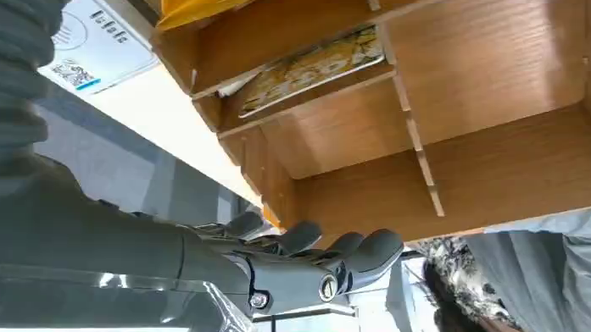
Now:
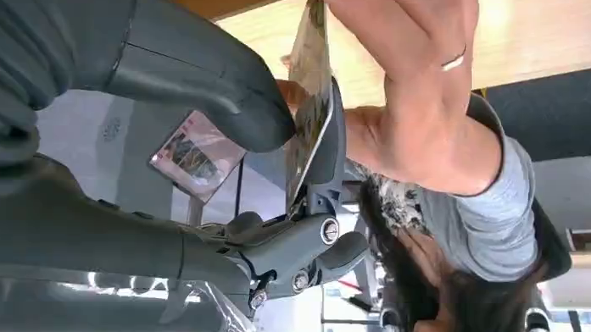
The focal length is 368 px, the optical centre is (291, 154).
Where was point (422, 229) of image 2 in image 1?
[511, 325]
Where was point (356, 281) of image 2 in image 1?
out of view
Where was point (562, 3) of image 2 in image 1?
out of view
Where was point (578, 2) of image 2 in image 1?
out of view
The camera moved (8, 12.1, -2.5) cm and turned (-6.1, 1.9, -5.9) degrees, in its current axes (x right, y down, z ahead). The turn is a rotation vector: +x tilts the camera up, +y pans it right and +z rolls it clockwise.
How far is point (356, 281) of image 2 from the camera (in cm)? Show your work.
Match in image 1: out of view, so can't triangulate
Estimated depth ≈ 306.0 cm
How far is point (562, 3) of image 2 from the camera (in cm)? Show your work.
Match in image 1: out of view, so can't triangulate
Estimated depth ≈ 40.2 cm
